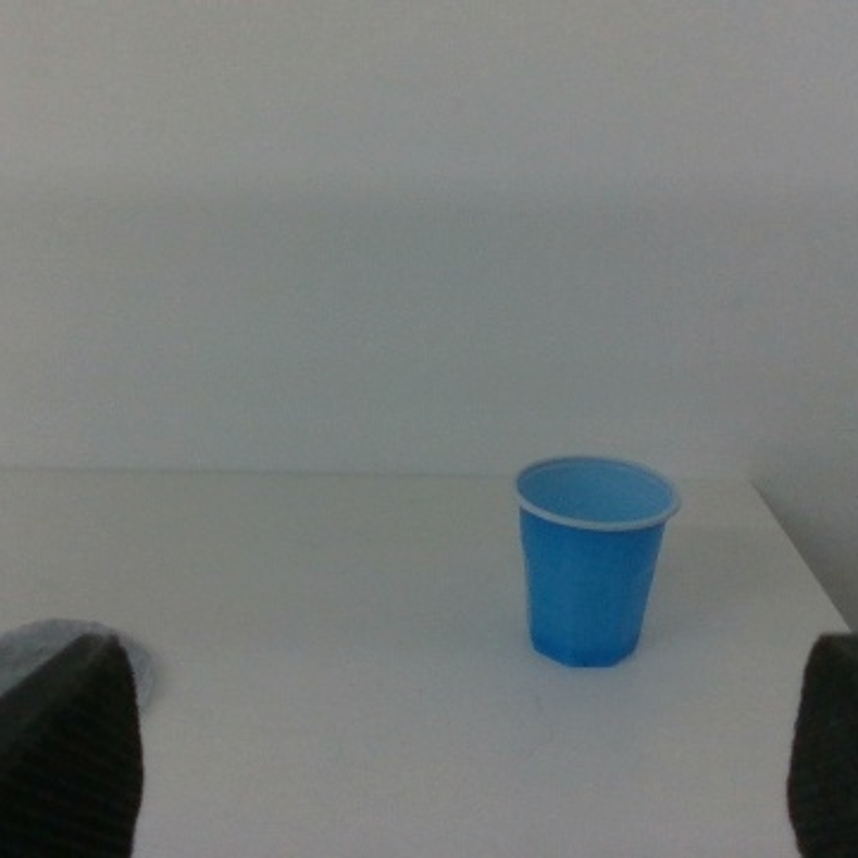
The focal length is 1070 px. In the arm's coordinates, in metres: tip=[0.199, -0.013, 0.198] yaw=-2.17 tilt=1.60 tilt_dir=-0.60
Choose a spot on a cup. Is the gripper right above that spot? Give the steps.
Cup: at (599, 501)
Going straight down, the gripper lands: below the image
Offset right in the image: about 0.081 m
Offset up in the image: about 0.357 m
Image right, in the arm's axes = (cos(yaw), sin(yaw)) = (cos(-2.17), sin(-2.17)) = (-0.564, -0.826)
Image up, in the arm's axes = (-sin(yaw), cos(yaw)) = (0.826, -0.564)
Move = offset right * image right + offset up * image up = 0.081 * (-0.564, -0.826) + 0.357 * (0.826, -0.564) = (0.249, -0.268) m
Target = tip + move = (0.199, -0.013) + (0.249, -0.268) = (0.448, -0.281) m
Distance to move = sqrt(0.249^2 + (-0.268)^2) = 0.366 m
Lined up (within 0.02 m)? 0.366 >= 0.02, so no
